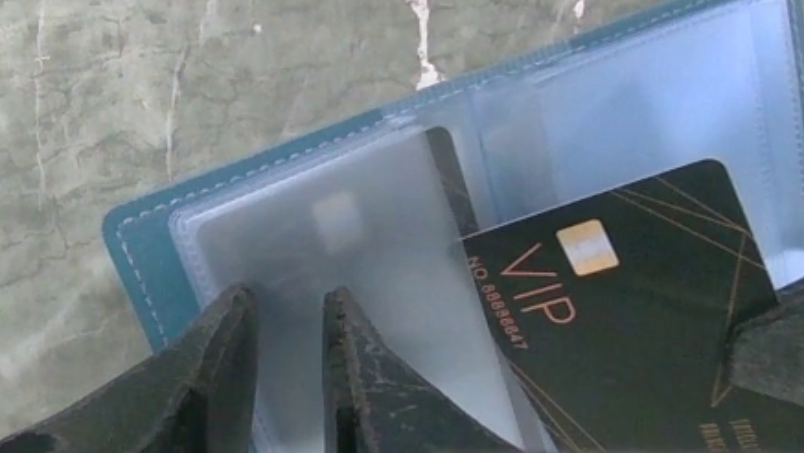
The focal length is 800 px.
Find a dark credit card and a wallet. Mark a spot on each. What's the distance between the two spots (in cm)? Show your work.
Dark credit card: at (622, 277), depth: about 15.1 cm
Wallet: at (676, 87), depth: about 16.5 cm
Gap in the image plane: about 4.2 cm
Depth gap = 16.5 - 15.1 = 1.4 cm
Total distance = sqrt(gap in the image plane^2 + depth gap^2) = sqrt(4.2^2 + 1.4^2) = 4.4 cm
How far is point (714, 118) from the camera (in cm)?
17.4
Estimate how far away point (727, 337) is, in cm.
14.9
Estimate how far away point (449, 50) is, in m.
0.16
